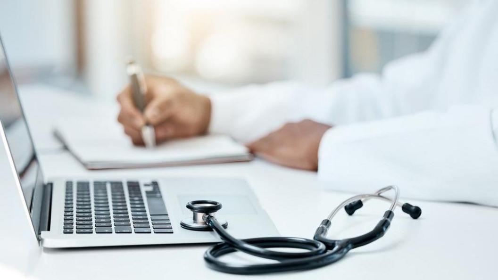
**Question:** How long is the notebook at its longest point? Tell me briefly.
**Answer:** The physical length of the notebook comes to roughly 10.4 inches.

